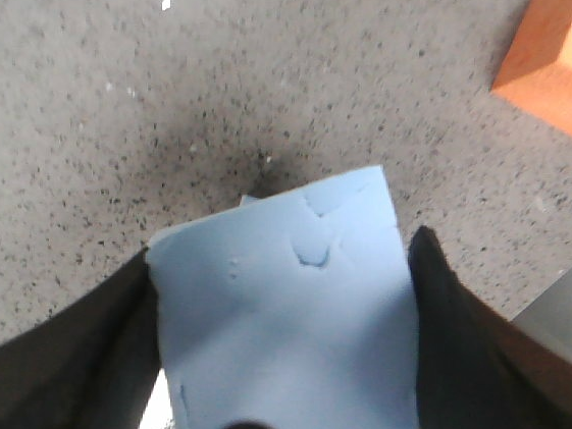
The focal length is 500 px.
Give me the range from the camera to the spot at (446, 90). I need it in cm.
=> 26.4cm
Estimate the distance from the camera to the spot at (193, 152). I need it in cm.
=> 25.3cm
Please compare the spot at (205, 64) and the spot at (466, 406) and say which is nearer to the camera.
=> The spot at (466, 406)
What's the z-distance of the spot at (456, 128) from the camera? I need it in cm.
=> 26.4cm
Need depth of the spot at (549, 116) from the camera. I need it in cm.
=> 25.9cm
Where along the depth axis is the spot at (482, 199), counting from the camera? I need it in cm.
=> 26.5cm
